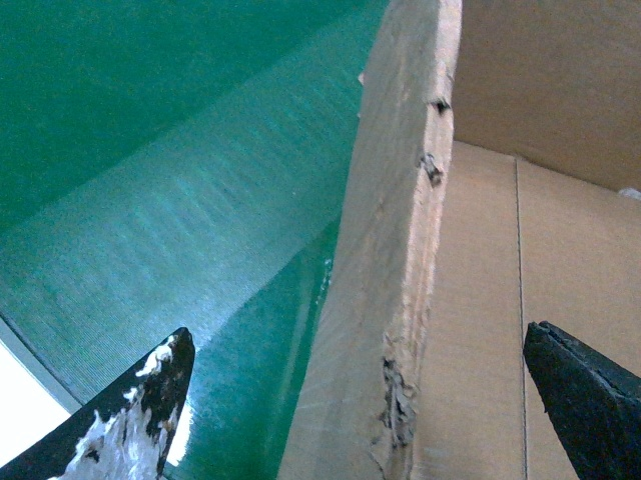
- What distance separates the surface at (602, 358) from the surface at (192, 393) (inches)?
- 9.4 inches
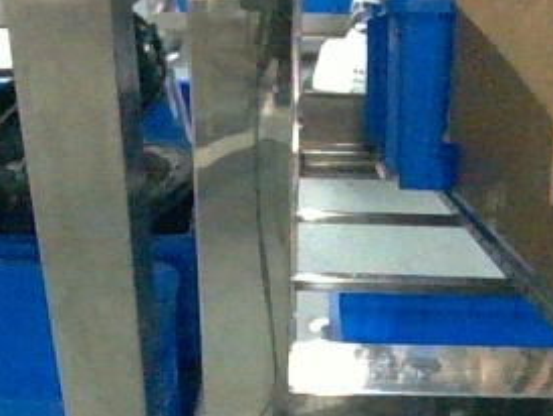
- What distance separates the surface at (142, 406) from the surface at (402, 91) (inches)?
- 18.2 inches
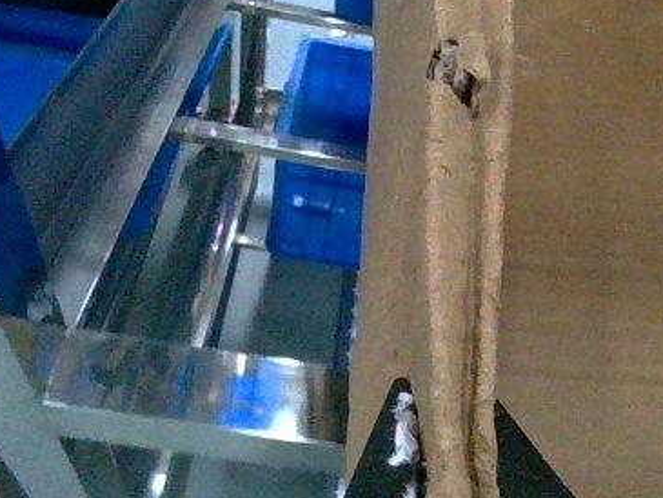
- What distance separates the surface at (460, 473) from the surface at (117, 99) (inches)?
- 18.4 inches
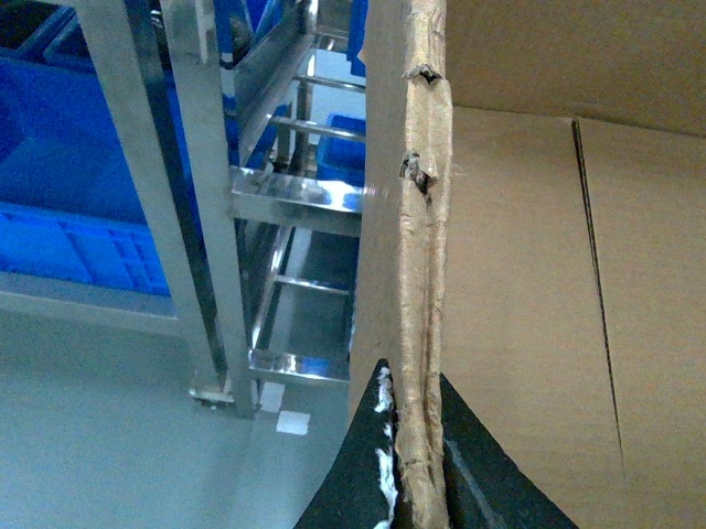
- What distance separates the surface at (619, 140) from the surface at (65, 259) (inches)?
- 27.4 inches
